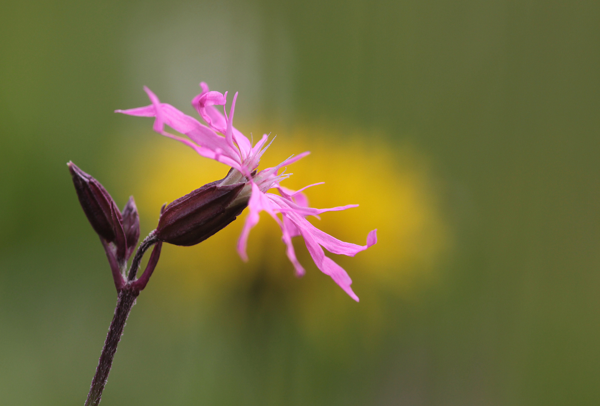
distance between the pink flower near column 255, row 181 and the purple-red bud sheath near column 99, row 209: 1.5 centimetres.
line length point column 102, row 205 to the stem near column 141, row 254: 0.7 centimetres.
the purple-red bud sheath near column 99, row 209 camera distance: 5.8 centimetres.
the stem near column 141, row 254 range from camera: 5.6 centimetres.
depth of point column 191, row 230: 5.6 centimetres.
the pink flower near column 255, row 181 depth from viewpoint: 6.3 centimetres.
camera depth of point column 175, row 232: 5.6 centimetres.
